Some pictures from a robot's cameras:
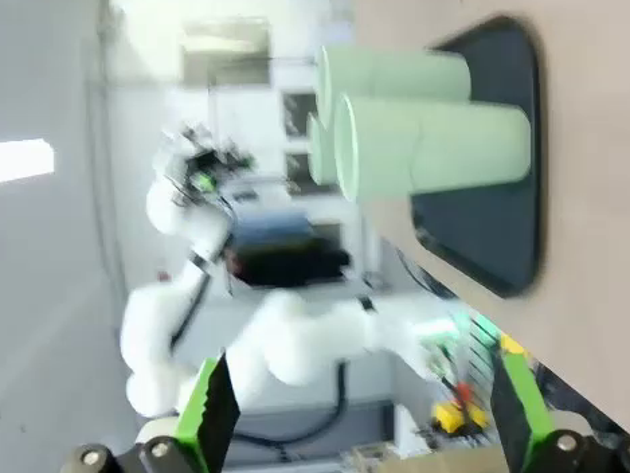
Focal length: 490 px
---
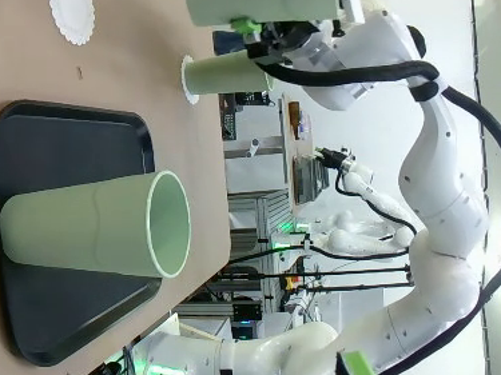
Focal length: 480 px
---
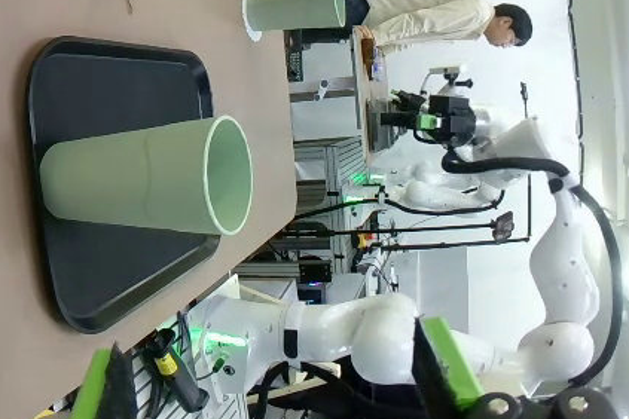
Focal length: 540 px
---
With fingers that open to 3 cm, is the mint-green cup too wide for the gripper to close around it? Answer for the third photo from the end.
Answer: yep
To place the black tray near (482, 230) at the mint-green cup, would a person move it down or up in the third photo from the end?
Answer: up
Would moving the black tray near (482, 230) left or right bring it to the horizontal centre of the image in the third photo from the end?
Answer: left
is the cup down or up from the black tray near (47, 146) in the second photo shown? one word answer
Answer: down
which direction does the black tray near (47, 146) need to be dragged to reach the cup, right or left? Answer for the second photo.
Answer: right
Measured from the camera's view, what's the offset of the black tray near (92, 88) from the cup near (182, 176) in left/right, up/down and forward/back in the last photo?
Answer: 11 cm left / 7 cm up / 14 cm forward
